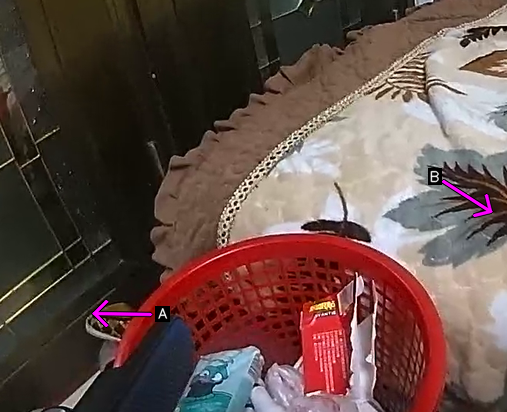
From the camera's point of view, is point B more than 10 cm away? Yes.
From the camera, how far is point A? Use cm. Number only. 84.4
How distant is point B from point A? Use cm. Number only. 74.0
